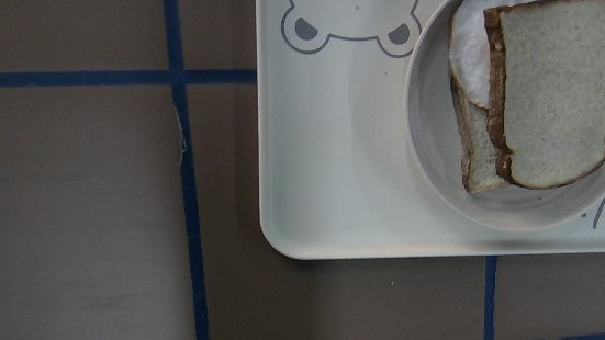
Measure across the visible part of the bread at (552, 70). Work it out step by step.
Real size ≈ 13.4 cm
Endpoints: (551, 1), (555, 186)
Apparent size = sqrt((555 - 551)^2 + (186 - 1)^2) = 185 px
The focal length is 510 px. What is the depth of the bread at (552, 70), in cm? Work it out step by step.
Depth = focal length * real size / apparent size = 510 * 13.4 / 185 = 36.9 cm
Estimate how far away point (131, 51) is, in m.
0.374
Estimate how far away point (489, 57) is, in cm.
37.0
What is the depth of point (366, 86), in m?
0.404
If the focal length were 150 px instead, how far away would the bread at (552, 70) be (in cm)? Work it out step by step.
Depth = focal length * real size / apparent size = 150 * 13.4 / 185 = 10.9 cm
